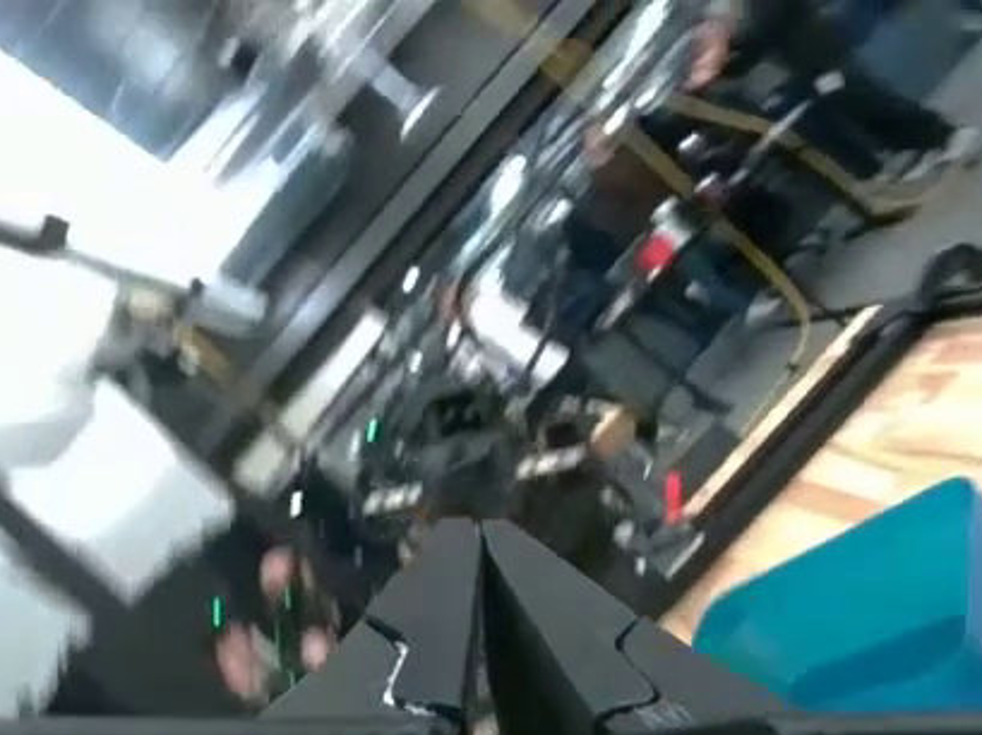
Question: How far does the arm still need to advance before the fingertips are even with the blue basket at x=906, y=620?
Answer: 271 millimetres

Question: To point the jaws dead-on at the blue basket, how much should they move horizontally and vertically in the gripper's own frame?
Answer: Right by 260 millimetres, down by 196 millimetres

